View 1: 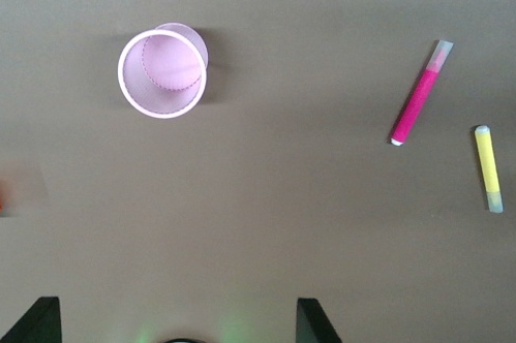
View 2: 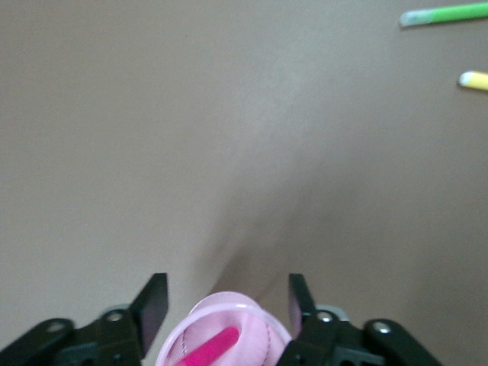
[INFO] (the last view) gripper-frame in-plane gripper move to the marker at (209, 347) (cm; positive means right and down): (-2, 5)
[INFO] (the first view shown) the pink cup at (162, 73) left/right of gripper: left
